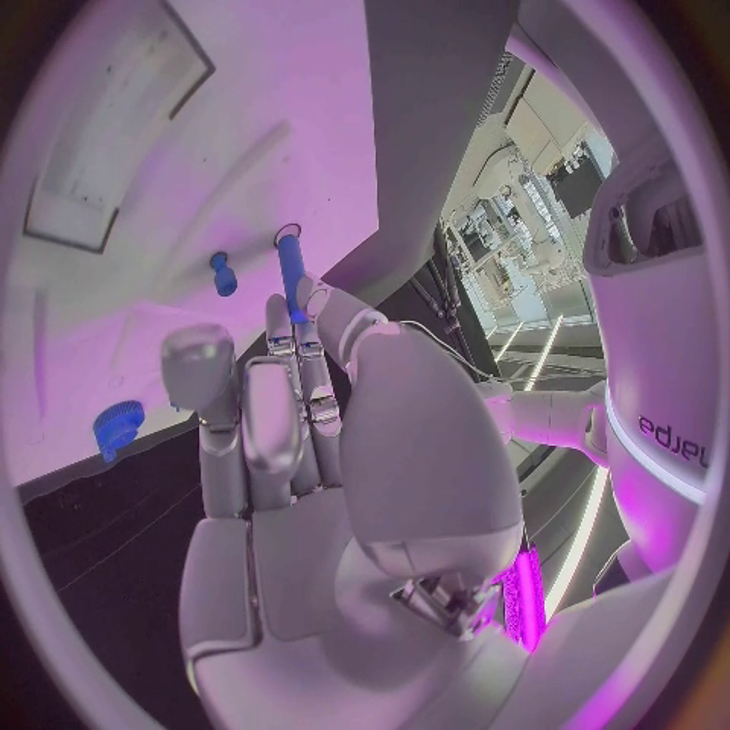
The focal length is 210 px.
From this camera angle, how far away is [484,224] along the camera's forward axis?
106.13 inches

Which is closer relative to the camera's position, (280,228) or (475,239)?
(280,228)

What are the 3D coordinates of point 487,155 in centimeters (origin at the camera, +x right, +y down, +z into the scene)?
(137.6, -177.3, 149.1)

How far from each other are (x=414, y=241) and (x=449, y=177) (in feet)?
0.469

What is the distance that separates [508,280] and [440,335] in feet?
10.530

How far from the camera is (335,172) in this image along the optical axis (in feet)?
0.390

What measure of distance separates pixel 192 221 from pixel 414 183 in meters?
0.213

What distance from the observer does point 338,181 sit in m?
0.128

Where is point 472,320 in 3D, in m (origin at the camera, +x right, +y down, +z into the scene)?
(0.832, -0.258, 1.350)

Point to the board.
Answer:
(183, 136)

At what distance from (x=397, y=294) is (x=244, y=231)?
614 mm

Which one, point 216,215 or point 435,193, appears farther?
point 435,193

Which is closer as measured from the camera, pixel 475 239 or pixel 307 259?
pixel 307 259

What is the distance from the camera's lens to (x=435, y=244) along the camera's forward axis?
572 millimetres

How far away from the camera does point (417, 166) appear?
167 millimetres

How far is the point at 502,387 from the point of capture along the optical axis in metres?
0.371

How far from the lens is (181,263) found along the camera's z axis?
3.49 inches

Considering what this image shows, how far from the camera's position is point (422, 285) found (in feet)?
2.180
